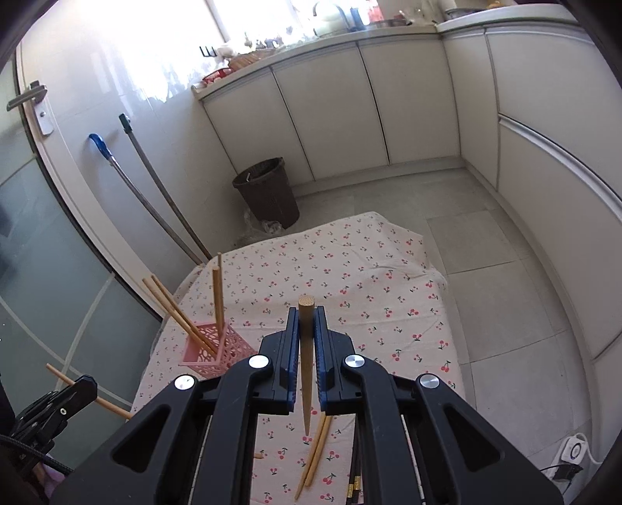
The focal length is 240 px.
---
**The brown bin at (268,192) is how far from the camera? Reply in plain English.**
1000 millimeters from the camera.

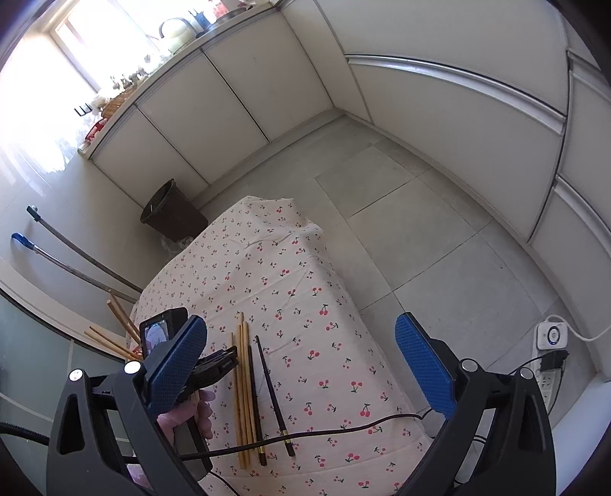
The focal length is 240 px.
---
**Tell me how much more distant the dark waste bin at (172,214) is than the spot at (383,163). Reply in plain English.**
143 millimeters behind.

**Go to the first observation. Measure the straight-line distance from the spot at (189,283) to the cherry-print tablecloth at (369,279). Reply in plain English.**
roughly 513 millimeters

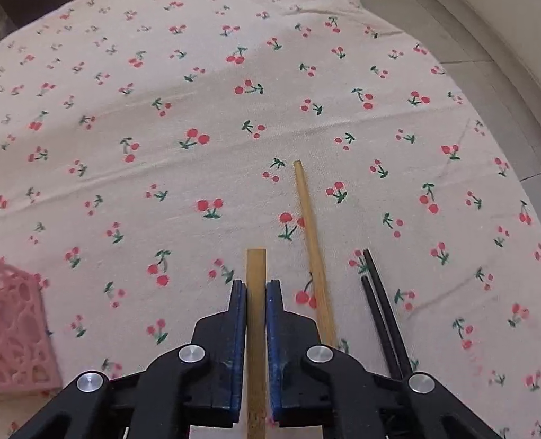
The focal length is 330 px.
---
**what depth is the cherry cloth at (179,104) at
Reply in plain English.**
Maybe 189 millimeters.

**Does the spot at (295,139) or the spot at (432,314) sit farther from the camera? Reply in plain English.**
The farther one is the spot at (295,139).

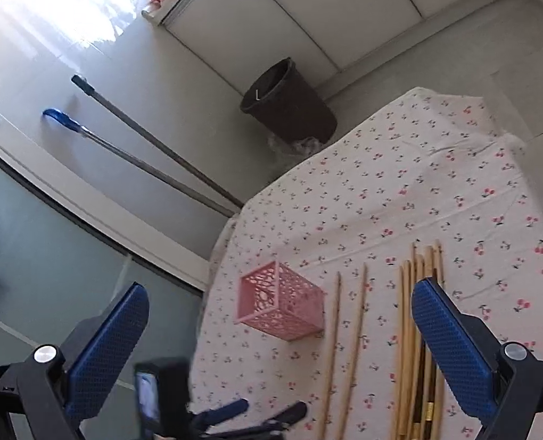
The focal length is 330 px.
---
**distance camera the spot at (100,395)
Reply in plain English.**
72 millimeters.

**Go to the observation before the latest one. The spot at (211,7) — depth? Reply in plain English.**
226 millimeters, roughly.

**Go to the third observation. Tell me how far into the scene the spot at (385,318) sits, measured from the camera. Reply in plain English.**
Somewhere near 147 millimeters.

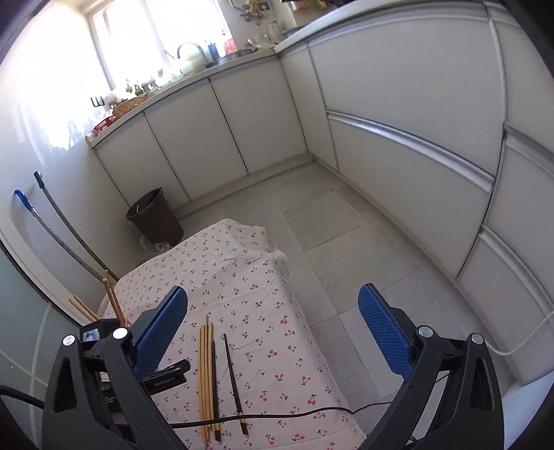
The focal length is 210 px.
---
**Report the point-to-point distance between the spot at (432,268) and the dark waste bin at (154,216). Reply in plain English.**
I get 1240 millimeters.

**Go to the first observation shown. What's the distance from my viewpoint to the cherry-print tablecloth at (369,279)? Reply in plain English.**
Maybe 412 millimeters.

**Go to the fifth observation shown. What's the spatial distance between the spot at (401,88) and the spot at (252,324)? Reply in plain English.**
616 millimeters

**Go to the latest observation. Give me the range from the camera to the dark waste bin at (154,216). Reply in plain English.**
The dark waste bin at (154,216) sits about 987 millimeters away.

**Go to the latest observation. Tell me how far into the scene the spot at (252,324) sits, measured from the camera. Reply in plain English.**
About 367 millimeters from the camera.

